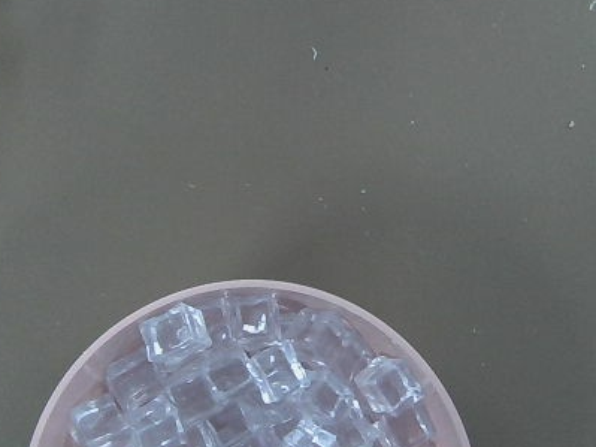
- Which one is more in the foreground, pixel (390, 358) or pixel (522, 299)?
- Pixel (390, 358)
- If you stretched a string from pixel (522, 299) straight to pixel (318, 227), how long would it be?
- 4.9in
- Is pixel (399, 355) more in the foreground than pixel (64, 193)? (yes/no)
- Yes
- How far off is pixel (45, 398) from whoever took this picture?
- 15.7in
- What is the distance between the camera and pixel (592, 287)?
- 15.6in
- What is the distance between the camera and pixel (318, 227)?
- 15.8in
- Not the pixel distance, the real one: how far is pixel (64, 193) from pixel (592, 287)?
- 12.2in
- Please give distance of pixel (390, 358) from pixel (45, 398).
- 8.1in
